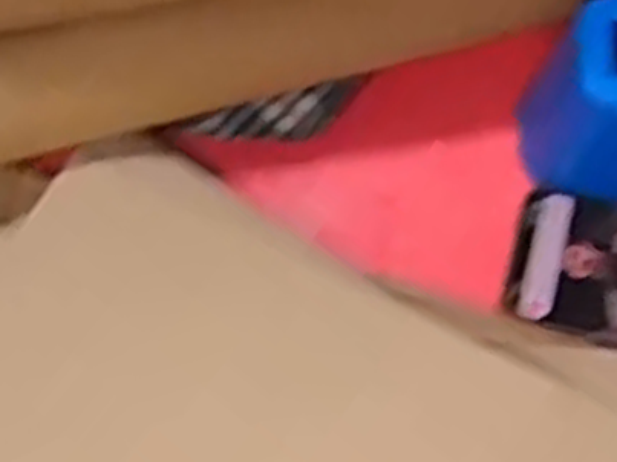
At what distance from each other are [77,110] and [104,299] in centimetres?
9.8

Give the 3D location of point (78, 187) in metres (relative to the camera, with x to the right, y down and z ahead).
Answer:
(-0.118, -0.022, 0.613)

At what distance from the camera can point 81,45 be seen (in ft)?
1.919

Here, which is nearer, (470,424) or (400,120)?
(470,424)

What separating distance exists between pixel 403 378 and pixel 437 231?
125 mm

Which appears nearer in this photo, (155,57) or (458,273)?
(155,57)

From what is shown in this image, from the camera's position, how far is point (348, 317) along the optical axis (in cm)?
58.5

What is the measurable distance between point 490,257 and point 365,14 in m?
0.168

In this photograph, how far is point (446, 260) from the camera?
67.5 cm

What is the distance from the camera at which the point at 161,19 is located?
575mm

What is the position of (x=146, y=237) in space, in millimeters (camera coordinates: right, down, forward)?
(-82, 3, 602)

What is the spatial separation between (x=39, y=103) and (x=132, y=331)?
12.5 centimetres

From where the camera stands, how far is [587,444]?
570 millimetres

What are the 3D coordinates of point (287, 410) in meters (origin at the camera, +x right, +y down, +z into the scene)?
(-0.010, 0.087, 0.581)

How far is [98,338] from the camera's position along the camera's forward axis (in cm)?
59.6

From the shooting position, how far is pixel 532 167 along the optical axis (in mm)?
679

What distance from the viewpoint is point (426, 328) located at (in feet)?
1.913

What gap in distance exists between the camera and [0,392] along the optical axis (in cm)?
58.9

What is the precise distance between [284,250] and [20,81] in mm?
156

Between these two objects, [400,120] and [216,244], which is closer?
[216,244]
